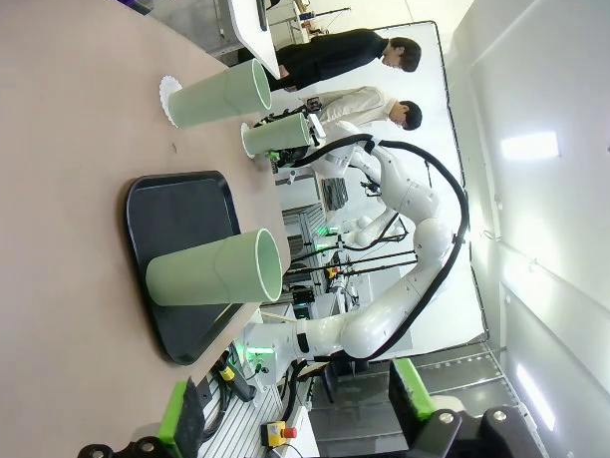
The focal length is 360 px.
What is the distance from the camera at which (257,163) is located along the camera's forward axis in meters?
1.030

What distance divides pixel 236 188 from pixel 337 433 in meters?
2.573

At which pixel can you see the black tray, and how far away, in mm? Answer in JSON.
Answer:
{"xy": [173, 208], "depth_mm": 517}

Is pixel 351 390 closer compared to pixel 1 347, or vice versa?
pixel 1 347

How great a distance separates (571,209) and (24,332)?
3.145 m

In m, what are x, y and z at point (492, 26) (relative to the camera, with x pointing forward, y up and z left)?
(2.798, 1.973, -1.826)

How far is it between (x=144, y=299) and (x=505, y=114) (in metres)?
3.592

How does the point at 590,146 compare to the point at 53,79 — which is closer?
the point at 53,79

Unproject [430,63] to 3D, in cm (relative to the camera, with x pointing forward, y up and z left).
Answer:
(318.0, 163.7, -123.7)

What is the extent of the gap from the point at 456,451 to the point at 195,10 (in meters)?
2.278

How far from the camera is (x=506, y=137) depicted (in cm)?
310.0

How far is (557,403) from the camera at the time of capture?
2488mm

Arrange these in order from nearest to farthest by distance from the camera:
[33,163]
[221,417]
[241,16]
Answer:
[33,163], [221,417], [241,16]

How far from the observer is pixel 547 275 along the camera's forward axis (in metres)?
2.727

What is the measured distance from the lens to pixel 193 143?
62.5 centimetres

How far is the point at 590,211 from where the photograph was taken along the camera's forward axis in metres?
2.079

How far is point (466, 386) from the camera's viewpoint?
322.8cm

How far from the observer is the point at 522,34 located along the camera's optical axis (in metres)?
2.409
